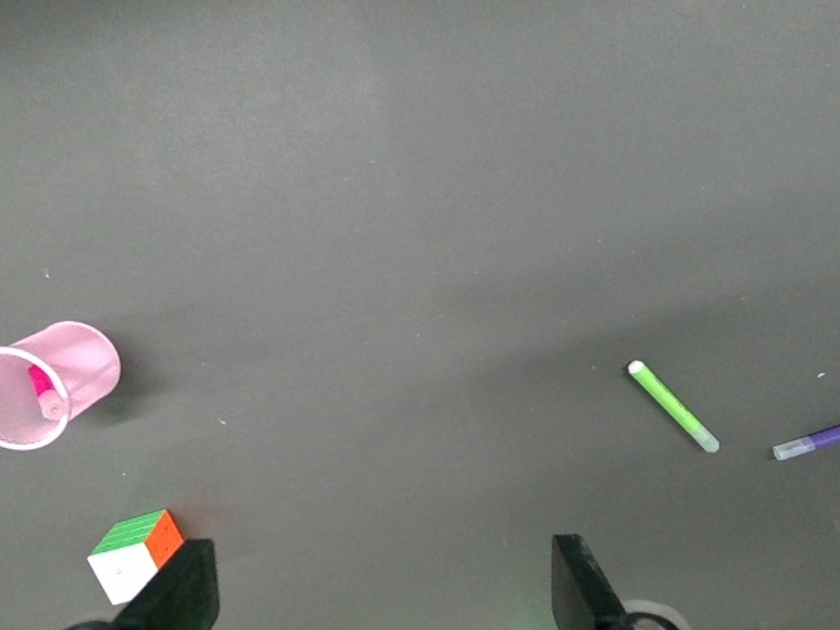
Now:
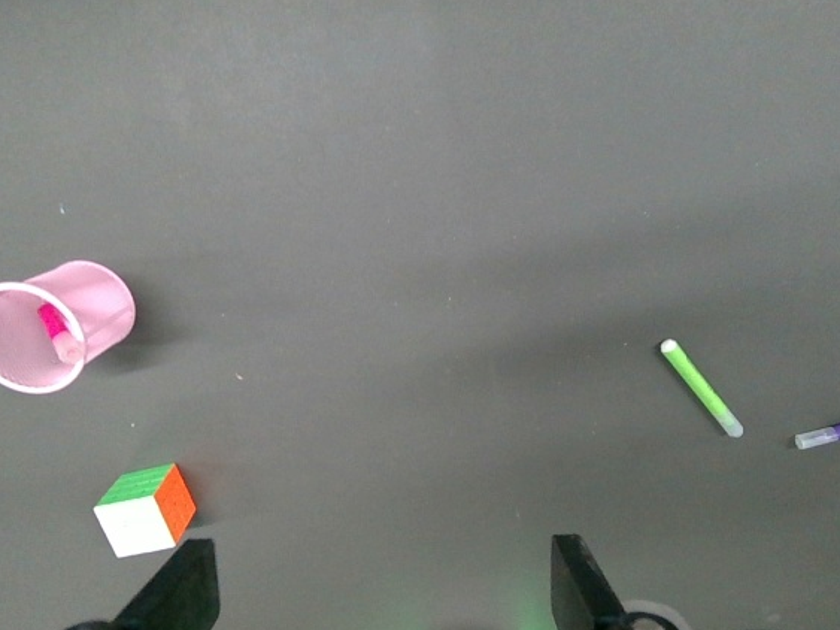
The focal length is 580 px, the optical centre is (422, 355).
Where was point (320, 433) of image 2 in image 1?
[303, 472]
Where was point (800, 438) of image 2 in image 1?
[778, 449]
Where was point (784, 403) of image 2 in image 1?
[757, 416]
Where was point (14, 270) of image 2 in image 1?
[3, 335]
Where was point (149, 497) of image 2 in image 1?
[141, 544]
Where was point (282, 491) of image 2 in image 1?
[271, 531]
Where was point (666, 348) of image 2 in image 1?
[633, 369]
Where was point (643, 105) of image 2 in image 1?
[587, 140]
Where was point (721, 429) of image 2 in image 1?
[697, 445]
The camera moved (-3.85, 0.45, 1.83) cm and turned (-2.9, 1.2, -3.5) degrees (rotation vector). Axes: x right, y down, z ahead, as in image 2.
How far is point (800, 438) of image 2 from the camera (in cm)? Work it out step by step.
Same point in image 1: (778, 449)
Lens distortion: small
With the camera's turn undone = (778, 449) rotated by (2.9, -1.2, 3.5) degrees = (753, 439)
Disparity in x = 753 − 800 = -47 px
Pixels from centre = 753 − 422 = 331 px
Depth = (focal length × move right − pixels from centre × move ahead) ÷ disparity = (580 × (-3.85) − 331 × 1.83) ÷ (-47) = (-2233 − 605.73) ÷ (-47) = -2838.73 ÷ (-47) = 60.4 cm
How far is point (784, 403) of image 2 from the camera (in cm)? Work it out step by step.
Same point in image 1: (757, 416)
Lens distortion: small
With the camera's turn undone = (757, 416) rotated by (2.9, -1.2, 3.5) degrees = (736, 406)
Disparity in x = 736 − 784 = -48 px
Pixels from centre = 736 − 422 = 314 px
Depth = (focal length × move right − pixels from centre × move ahead) ÷ disparity = (580 × (-3.85) − 314 × 1.83) ÷ (-48) = (-2233 − 574.62) ÷ (-48) = -2807.62 ÷ (-48) = 58.5 cm
